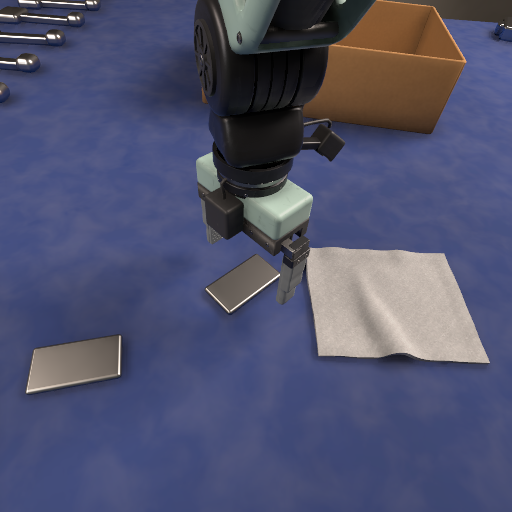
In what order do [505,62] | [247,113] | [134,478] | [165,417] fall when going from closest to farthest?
[247,113] → [134,478] → [165,417] → [505,62]

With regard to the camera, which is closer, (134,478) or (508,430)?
(134,478)

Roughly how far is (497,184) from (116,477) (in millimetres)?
705

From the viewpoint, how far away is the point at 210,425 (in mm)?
335

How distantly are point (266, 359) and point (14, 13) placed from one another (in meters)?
1.171

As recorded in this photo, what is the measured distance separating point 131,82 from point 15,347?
63.8 cm

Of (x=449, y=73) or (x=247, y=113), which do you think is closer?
(x=247, y=113)

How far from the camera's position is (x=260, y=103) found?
235mm

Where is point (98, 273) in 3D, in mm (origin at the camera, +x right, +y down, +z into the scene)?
(-199, 22, 442)

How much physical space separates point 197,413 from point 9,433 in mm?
170

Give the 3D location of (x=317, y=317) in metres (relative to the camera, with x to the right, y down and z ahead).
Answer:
(0.072, 0.072, 0.413)

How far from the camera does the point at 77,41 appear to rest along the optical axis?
91.8cm

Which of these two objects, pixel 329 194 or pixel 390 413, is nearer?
pixel 390 413

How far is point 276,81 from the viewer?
0.222 metres

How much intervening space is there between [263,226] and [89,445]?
25.3 cm

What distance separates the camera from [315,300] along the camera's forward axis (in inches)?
16.88

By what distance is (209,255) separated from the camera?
47.2 cm

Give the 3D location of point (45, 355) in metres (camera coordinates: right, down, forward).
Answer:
(-0.217, 0.103, 0.361)

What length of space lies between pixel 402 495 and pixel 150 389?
25.1 cm

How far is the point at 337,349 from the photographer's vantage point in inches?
15.19

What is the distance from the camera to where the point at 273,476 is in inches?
12.24

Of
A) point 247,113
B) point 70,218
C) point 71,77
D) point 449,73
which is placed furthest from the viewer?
point 71,77

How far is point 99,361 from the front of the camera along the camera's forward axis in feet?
1.184
